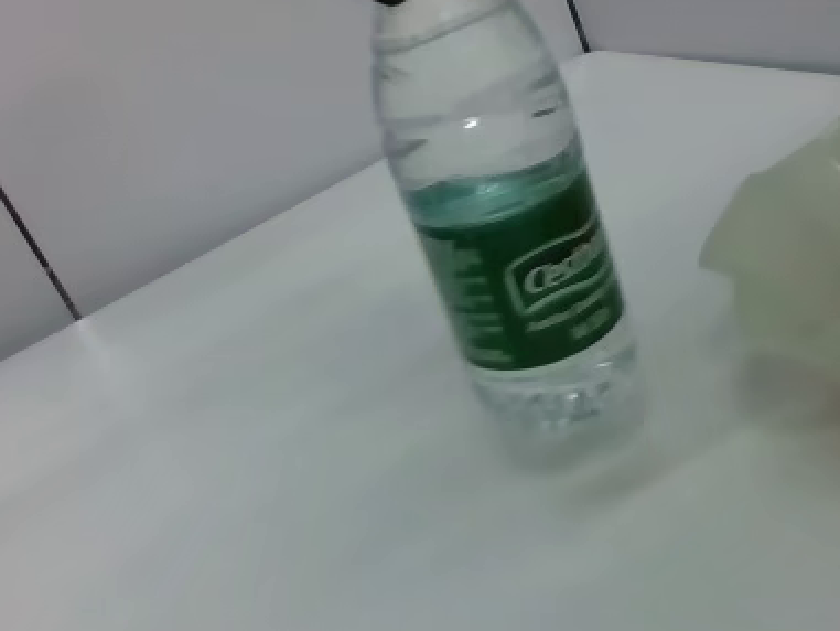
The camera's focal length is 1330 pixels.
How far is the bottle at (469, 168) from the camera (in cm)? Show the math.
Real size ≈ 5.9 cm
Edge pixels: (399, 187), (578, 139)
Apparent size = √((578 - 399)² + (187 - 139)²) = 185 px
Depth = focal length × real size / apparent size = 1330 × 5.9 / 185 = 42.4 cm
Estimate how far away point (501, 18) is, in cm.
41.1
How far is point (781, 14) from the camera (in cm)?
75.4
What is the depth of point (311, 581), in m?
0.50
